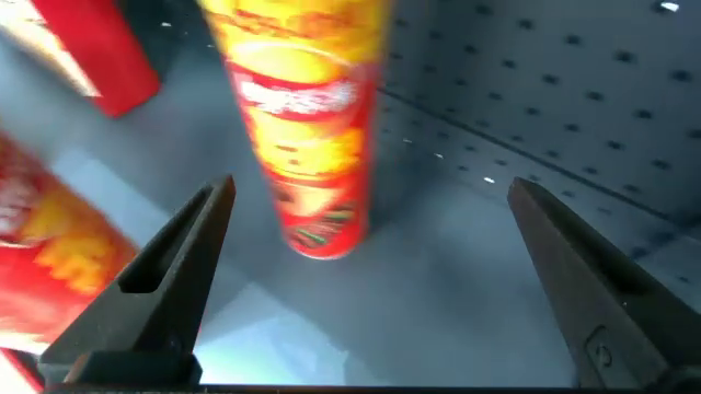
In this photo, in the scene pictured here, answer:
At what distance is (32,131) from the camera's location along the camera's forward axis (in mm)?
357

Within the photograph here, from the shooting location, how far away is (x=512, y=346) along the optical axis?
0.813 ft

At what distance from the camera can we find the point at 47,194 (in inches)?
5.03

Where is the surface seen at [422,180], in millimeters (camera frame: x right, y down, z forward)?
(67, -14, 325)

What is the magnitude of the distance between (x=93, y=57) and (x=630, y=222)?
0.45 metres

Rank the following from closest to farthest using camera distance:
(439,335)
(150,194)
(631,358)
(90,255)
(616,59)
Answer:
(631,358)
(90,255)
(616,59)
(439,335)
(150,194)

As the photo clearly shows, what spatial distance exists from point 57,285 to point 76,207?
0.03 meters

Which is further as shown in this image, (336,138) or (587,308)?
(336,138)

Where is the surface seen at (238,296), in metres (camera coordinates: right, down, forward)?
(-0.084, 0.077, 0.273)

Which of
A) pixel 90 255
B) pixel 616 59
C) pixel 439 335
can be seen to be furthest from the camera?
pixel 439 335

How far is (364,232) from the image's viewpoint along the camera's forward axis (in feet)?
0.94

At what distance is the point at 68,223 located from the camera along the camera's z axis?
0.14m

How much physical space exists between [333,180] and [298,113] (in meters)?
0.05

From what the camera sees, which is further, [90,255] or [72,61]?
[72,61]

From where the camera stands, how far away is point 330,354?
0.811ft

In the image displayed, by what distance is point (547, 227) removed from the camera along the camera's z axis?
0.10 metres

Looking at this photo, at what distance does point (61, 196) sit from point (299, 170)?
0.10 metres

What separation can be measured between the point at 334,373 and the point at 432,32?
0.23m

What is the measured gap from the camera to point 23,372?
0.23 meters

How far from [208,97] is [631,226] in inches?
15.54

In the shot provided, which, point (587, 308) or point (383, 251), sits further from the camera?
point (383, 251)

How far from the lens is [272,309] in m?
0.27

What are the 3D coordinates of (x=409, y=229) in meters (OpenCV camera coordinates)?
(0.051, 0.028, 0.301)
